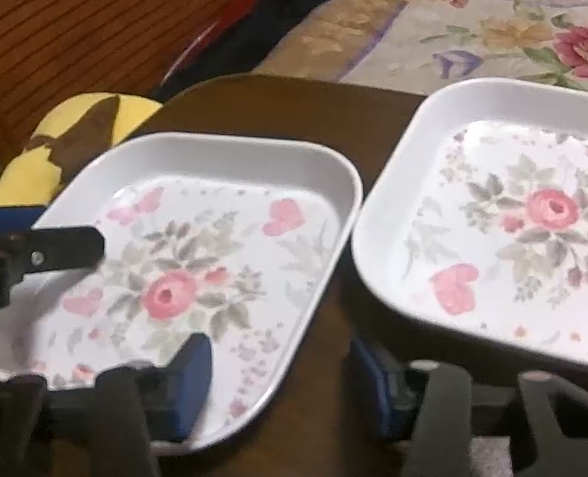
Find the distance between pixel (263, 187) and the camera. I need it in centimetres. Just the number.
21.1
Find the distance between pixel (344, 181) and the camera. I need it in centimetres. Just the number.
19.2
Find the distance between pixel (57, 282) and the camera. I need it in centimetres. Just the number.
19.7
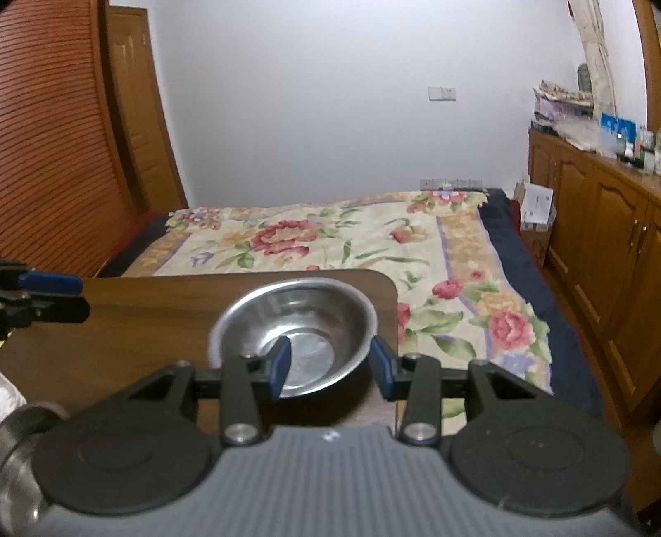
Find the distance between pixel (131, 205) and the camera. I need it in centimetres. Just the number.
110.2
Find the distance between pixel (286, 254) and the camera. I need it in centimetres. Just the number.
94.1
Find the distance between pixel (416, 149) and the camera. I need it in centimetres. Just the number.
170.6
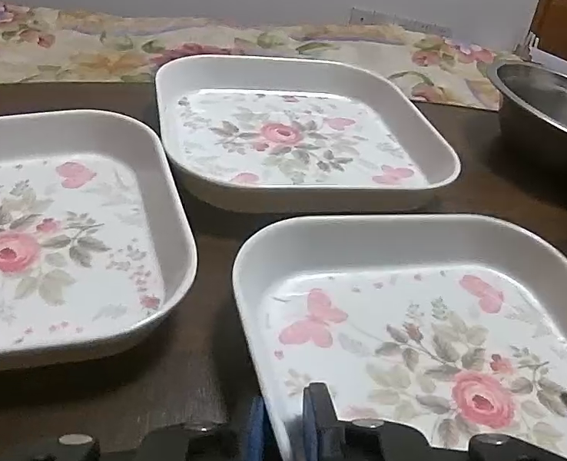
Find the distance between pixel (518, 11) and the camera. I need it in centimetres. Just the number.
202.2
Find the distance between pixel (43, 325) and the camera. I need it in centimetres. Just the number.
18.1
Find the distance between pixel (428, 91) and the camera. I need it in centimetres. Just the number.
111.2
